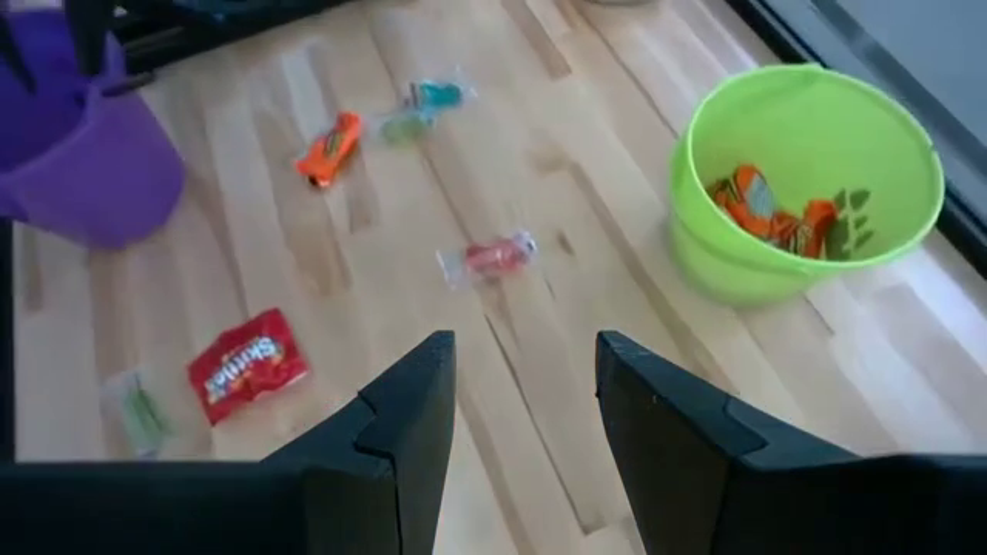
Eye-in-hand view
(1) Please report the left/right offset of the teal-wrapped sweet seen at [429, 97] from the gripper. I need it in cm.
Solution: Left 7.1 centimeters.
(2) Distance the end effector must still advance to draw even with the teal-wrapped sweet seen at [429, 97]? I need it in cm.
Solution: 41.2 centimeters.
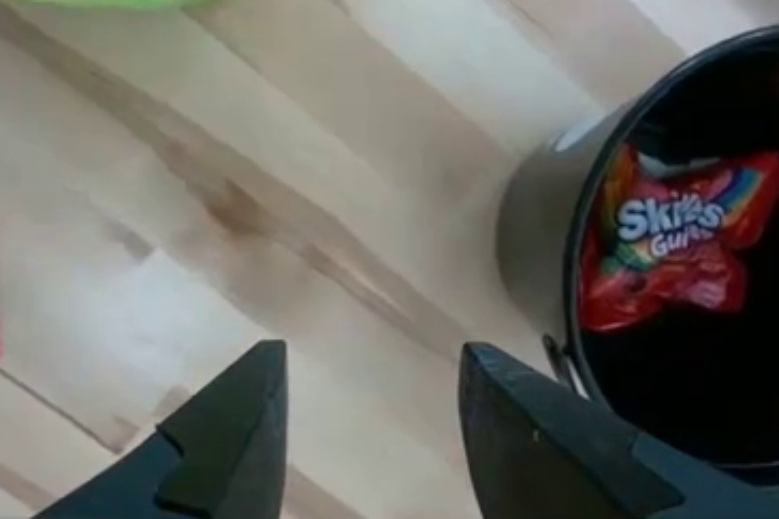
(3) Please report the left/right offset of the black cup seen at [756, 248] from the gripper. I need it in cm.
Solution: Right 17.3 centimeters.
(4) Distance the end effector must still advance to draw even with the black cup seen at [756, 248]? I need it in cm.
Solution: 18.2 centimeters.
